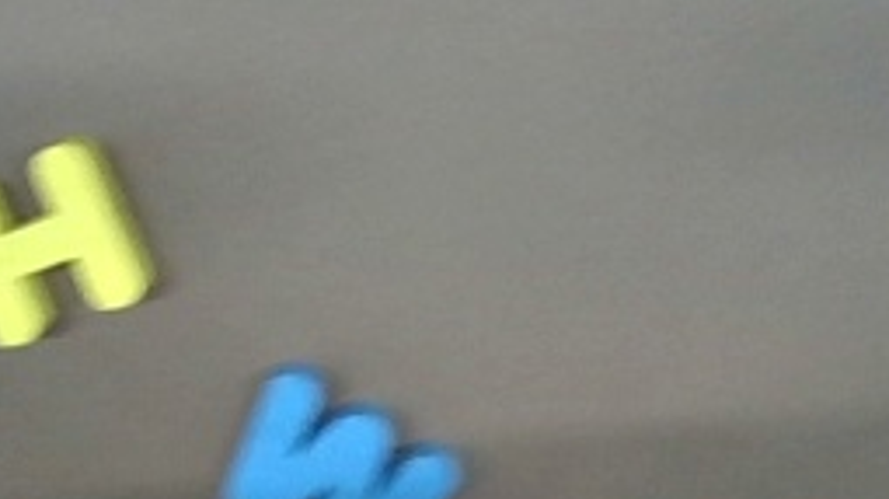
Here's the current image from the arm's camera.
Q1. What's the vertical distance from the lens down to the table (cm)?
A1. 23.9 cm

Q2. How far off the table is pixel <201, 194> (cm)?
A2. 0.0 cm

